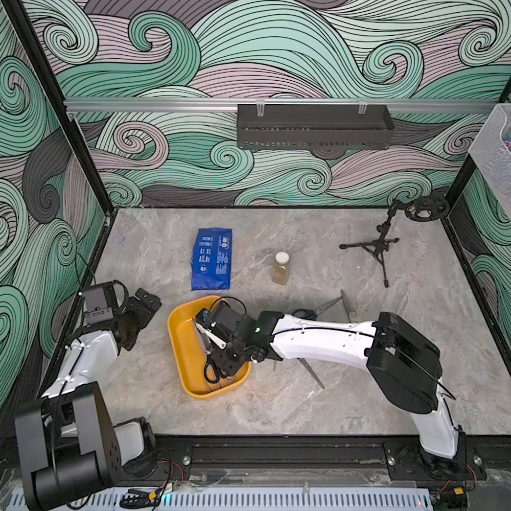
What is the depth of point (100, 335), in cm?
60.1
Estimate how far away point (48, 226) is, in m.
0.942
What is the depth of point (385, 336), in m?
0.539
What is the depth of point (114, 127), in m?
1.043
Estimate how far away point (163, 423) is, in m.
0.803
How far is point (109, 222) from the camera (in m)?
1.234
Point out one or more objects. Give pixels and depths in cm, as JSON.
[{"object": "black mini tripod stand", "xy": [419, 208], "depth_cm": 88.2}]
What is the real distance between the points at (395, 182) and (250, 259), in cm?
56.5
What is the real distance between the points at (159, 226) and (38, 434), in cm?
82.8
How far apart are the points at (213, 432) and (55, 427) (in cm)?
41.6
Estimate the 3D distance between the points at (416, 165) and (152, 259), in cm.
89.5
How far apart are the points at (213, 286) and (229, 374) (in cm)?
31.5
